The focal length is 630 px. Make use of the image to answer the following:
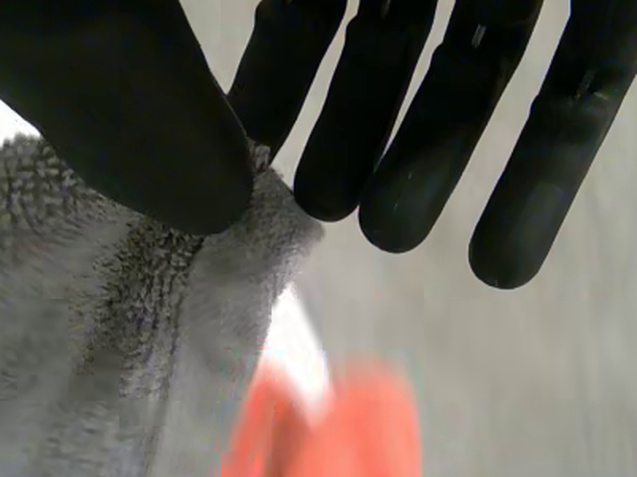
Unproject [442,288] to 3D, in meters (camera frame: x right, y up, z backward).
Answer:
(0.121, -0.049, -0.613)

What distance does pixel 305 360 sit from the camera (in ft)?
1.951

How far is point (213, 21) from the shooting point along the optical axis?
2.133ft

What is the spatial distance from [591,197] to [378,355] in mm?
253

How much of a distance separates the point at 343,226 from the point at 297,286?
0.267ft

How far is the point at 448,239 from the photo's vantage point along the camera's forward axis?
0.607m

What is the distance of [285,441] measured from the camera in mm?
255

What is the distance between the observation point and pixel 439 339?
620 mm

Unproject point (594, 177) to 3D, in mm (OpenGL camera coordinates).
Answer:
(249, 55, -566)

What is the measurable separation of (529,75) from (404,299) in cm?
23.9

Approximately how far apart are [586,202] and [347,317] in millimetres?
253

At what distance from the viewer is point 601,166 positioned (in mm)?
564

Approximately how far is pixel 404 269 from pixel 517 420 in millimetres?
185

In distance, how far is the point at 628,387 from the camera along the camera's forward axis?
57.5cm

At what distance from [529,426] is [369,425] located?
376 mm

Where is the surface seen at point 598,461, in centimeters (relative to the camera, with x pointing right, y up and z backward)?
(26.9, -21.4, -58.9)

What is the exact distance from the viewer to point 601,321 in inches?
22.68

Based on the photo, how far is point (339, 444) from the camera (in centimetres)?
26.1
